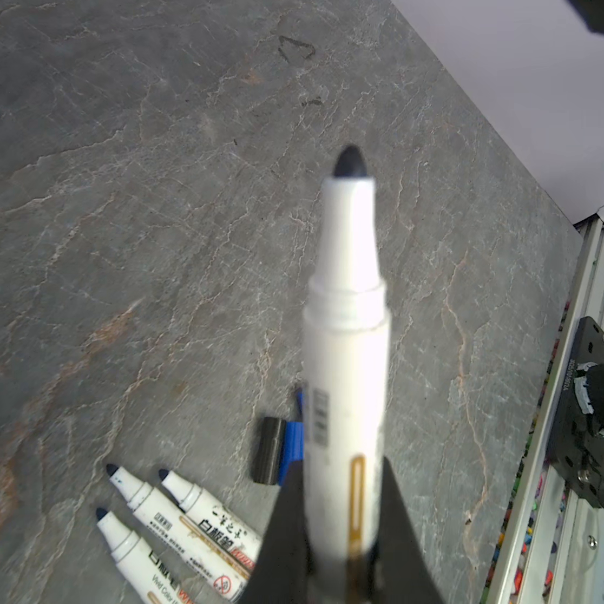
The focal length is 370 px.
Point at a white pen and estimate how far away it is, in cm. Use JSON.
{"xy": [343, 424], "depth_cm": 5.5}
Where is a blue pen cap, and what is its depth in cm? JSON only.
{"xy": [293, 431], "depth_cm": 22.7}
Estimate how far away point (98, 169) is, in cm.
23.8
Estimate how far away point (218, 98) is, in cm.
30.5
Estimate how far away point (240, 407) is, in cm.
22.7
